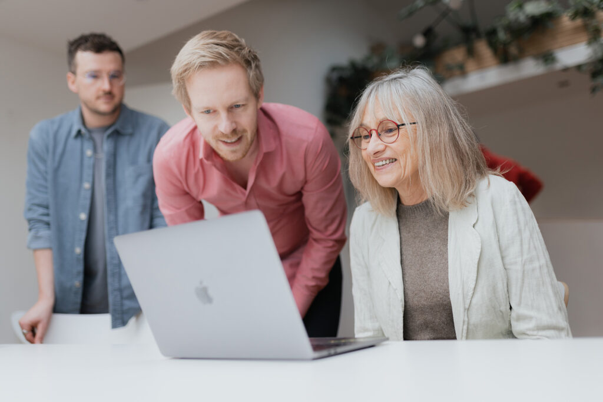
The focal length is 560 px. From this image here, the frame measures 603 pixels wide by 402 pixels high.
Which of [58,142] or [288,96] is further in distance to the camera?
[288,96]

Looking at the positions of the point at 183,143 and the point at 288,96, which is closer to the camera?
the point at 183,143

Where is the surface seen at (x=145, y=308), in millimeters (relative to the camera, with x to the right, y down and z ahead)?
(-322, 220, 1160)

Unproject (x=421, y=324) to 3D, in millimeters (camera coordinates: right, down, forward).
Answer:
(334, 341, 1563)

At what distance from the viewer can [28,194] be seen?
247cm

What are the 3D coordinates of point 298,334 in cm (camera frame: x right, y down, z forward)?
(-1, 22, 92)

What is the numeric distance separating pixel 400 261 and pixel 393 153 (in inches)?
12.2

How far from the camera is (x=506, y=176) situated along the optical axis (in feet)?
11.1

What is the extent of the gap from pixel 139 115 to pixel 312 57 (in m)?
3.16

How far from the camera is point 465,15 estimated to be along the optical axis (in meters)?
7.07

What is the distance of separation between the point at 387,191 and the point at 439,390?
1049 millimetres

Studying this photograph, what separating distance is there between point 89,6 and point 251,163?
142cm

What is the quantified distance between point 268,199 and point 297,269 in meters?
0.29

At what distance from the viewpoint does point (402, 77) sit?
5.33 feet

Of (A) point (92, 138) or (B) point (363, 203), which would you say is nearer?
(B) point (363, 203)

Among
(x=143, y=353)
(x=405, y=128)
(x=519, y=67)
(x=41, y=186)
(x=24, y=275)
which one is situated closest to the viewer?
(x=143, y=353)

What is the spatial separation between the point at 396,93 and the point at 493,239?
48 cm

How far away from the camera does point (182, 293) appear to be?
1.06 metres

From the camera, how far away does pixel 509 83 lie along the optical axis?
17.4ft

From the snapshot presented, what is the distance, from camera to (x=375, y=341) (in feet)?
3.58

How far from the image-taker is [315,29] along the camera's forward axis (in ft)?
18.2

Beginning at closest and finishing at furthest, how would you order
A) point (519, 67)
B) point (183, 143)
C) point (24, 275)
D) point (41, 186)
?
point (183, 143) → point (41, 186) → point (24, 275) → point (519, 67)

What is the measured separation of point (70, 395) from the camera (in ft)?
2.63
